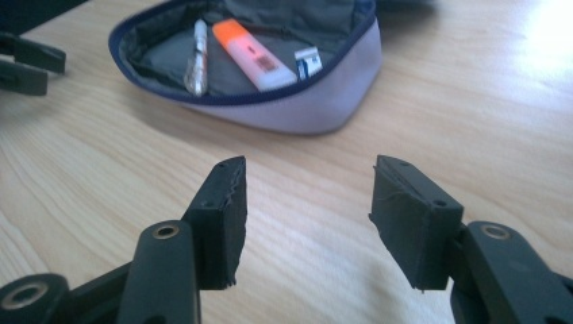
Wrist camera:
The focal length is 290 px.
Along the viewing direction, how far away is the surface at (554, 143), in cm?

about 14.9 cm

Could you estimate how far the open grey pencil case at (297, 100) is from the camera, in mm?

about 159 mm

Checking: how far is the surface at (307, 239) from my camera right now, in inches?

about 5.6 in

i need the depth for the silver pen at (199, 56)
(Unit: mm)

about 240 mm

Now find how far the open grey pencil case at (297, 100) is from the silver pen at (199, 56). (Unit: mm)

about 124 mm

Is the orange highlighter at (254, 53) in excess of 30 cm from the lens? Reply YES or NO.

NO

